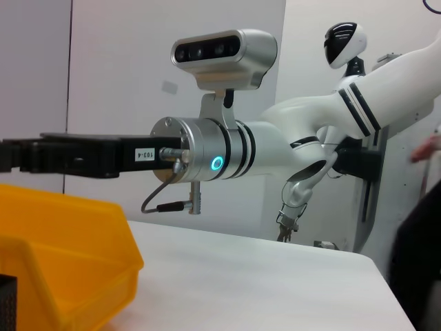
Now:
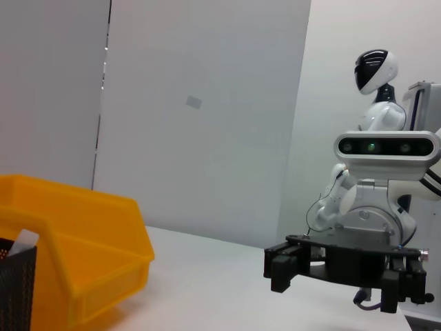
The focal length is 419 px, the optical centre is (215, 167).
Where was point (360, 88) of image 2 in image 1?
[330, 62]
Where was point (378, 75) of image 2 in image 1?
[348, 48]
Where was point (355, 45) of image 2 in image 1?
[323, 18]
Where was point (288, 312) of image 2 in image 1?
[285, 310]
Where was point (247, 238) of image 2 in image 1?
[231, 227]
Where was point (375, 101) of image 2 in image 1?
[345, 75]
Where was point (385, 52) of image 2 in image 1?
[354, 24]
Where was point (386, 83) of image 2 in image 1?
[355, 57]
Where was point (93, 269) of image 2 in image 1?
[77, 281]
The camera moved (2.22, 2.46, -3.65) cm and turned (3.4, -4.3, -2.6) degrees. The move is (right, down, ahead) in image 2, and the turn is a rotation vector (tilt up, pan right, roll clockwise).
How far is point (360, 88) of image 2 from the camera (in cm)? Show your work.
Match in image 1: (330, 62)
Lens distortion: small
Corrected for the turn = (330, 62) rotated by (-3.4, 4.3, 2.6) degrees = (367, 92)
Shift in x = 367 - 360 = 7 px, too small to triangulate
Estimated depth ~ 206.9 cm
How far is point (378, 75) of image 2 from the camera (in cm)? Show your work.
Match in image 1: (348, 48)
Lens distortion: small
Corrected for the turn = (348, 48) rotated by (-3.4, 4.3, 2.6) degrees = (386, 78)
Shift in x = 386 - 378 = 8 px, too small to triangulate
Estimated depth ~ 200.2 cm
